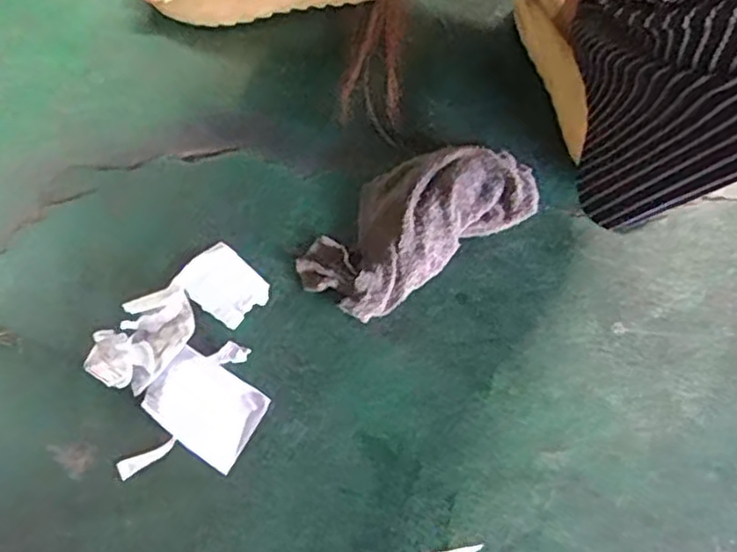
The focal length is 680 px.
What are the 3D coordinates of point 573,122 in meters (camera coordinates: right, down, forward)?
(0.187, -0.139, 0.620)

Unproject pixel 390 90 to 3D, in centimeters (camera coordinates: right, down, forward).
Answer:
(1.3, -10.9, 39.9)

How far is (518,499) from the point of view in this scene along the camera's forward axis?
567 millimetres

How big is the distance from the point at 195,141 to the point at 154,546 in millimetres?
350

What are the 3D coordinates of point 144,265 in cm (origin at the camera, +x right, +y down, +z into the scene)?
(-19.6, -1.0, 59.7)

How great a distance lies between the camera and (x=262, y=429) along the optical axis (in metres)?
0.574

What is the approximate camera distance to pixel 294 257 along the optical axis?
0.607 meters

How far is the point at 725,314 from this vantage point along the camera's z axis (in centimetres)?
60.7

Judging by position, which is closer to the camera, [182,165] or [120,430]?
[120,430]

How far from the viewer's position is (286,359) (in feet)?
1.929

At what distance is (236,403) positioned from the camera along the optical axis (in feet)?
1.892

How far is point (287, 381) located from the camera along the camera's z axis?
0.584 metres

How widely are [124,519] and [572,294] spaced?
0.422 meters

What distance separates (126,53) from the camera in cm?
65.5

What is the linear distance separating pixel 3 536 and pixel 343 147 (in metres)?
0.432

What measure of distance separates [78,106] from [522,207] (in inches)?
16.66

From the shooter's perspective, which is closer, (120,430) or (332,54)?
(120,430)

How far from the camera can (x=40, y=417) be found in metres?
0.568

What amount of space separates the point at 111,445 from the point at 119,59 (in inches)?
14.19

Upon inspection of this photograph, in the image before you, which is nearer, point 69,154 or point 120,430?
point 120,430

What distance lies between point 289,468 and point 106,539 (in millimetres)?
156
